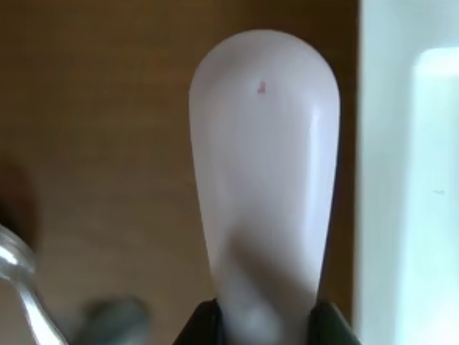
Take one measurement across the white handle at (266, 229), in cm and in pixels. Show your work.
Physical span ≈ 2.1 cm
Endpoints: (203, 229), (327, 229)
Span in the image = 327 - 203 = 124 px
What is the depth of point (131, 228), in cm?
22.1
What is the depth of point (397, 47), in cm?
15.8
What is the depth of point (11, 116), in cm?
20.8
